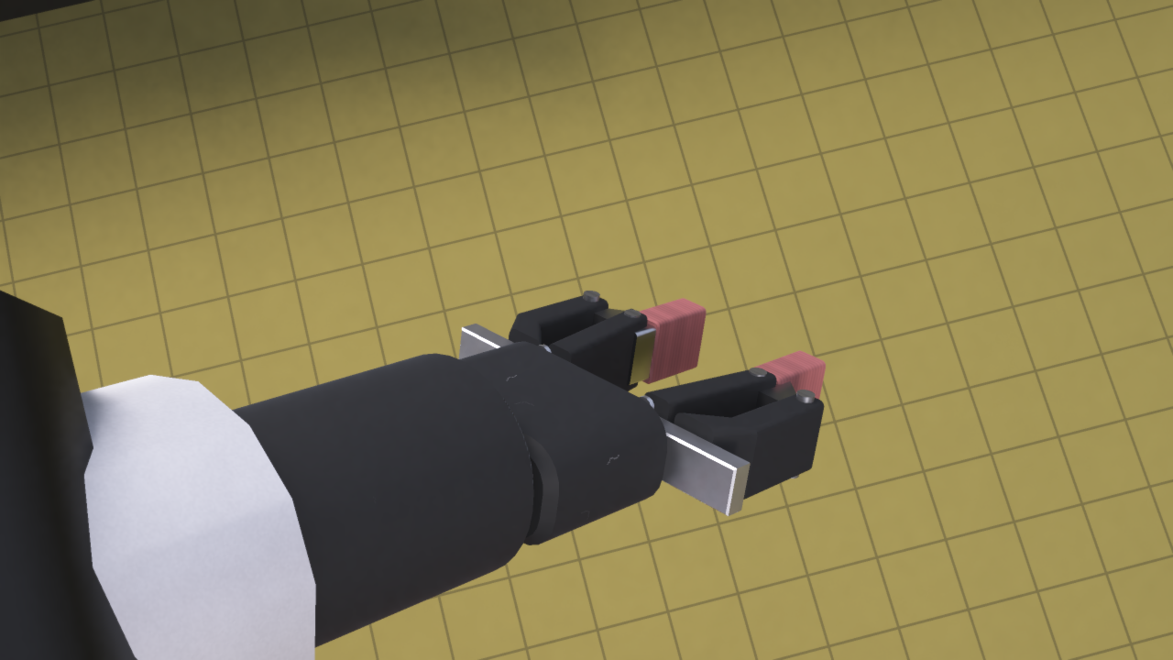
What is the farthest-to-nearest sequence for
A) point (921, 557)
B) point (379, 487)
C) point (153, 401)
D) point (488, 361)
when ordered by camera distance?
point (921, 557), point (488, 361), point (379, 487), point (153, 401)

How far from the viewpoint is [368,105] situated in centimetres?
69.0

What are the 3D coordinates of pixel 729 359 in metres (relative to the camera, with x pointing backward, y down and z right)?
(-0.657, 0.012, 0.056)

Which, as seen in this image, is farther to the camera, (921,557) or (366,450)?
(921,557)

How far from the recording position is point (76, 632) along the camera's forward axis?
0.870 ft

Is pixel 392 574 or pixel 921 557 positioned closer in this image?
pixel 392 574

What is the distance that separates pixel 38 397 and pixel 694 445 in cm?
16.1

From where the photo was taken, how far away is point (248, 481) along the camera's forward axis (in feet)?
0.999

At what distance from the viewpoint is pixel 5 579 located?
0.259 m

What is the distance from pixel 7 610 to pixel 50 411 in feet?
0.131

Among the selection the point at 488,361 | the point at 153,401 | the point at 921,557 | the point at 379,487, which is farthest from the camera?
the point at 921,557

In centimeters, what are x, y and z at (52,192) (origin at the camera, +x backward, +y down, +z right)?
(-67.9, -5.6, -21.5)

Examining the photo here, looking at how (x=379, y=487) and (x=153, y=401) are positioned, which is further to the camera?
(x=379, y=487)

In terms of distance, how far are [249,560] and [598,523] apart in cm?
34.7

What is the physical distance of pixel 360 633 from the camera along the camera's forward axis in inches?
24.65

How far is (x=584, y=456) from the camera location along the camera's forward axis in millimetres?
373

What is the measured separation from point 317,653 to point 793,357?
26.5cm

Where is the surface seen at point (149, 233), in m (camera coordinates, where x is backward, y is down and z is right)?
(-0.674, -0.039, -0.175)

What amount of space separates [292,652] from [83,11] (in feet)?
1.529

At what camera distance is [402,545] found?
33.8 cm

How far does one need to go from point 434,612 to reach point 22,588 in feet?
1.229

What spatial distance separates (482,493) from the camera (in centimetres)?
35.3

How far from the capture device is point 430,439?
347mm
